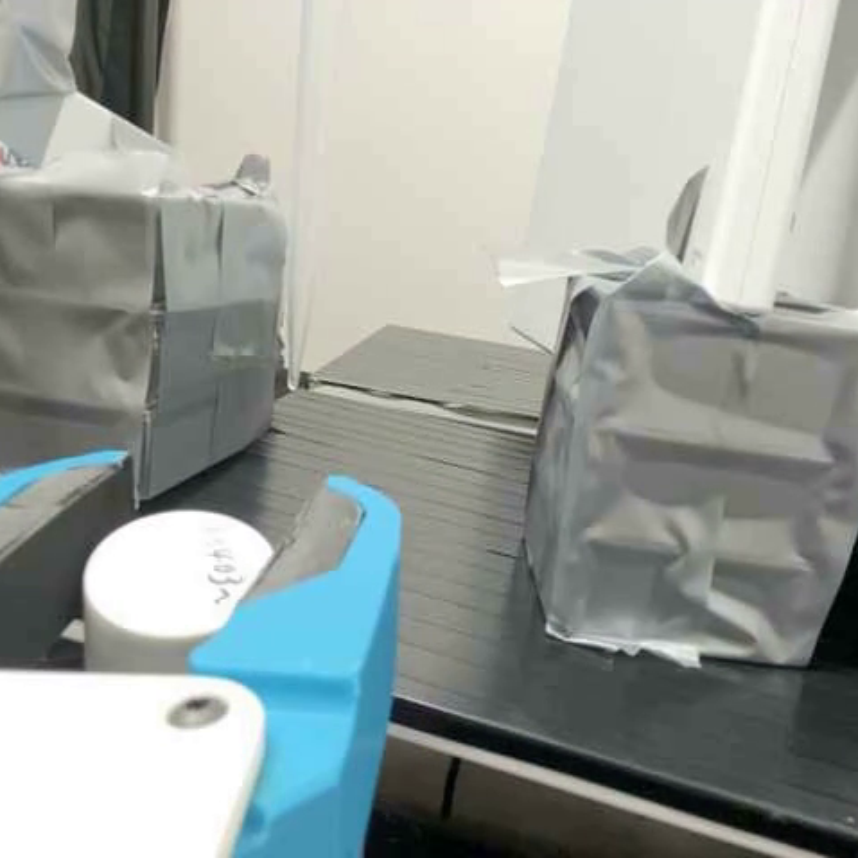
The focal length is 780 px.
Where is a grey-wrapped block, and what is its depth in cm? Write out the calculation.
Pixel: (717, 440)
Opposite edges: (671, 656), (747, 317)
Size in the image = sqrt((747 - 671)^2 + (656 - 317)^2) = 347 px
Real size: about 11.0 cm
Depth = focal length * real size / size in the image = 780 * 11.0 / 347 = 24.7 cm
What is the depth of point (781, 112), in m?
0.213
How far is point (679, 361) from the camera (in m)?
0.226
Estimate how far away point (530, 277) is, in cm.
26.9
